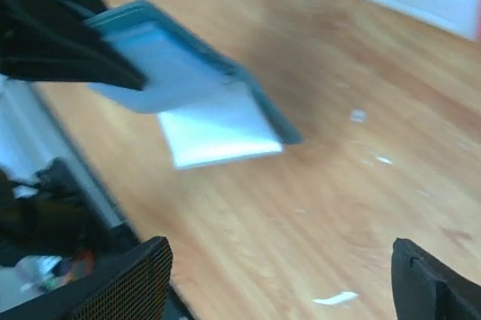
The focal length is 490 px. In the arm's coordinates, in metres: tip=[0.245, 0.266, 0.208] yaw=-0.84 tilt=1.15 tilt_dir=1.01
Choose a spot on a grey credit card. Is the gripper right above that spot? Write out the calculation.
Grey credit card: pixel (222, 123)
Going straight down, the gripper lands at: (451, 271)
Gap right in the picture ≈ -0.127 m
Gap up in the picture ≈ 0.100 m
Picture right, in the arm's axes = (cos(yaw), sin(yaw)) = (cos(-0.84), sin(-0.84)) = (0.667, -0.745)
Picture up, in the arm's axes = (-sin(yaw), cos(yaw)) = (0.745, 0.667)
Move = gap right × picture right + gap up × picture up = -0.127 × (0.667, -0.745) + 0.100 × (0.745, 0.667) = (-0.010, 0.161) m
New position = tip + move = (0.245, 0.266) + (-0.010, 0.161) = (0.235, 0.427) m
Distance to move = √((-0.010)² + 0.161²) = 0.161 m
Lined up (within 0.02 m)? 0.161 ≥ 0.02, so no
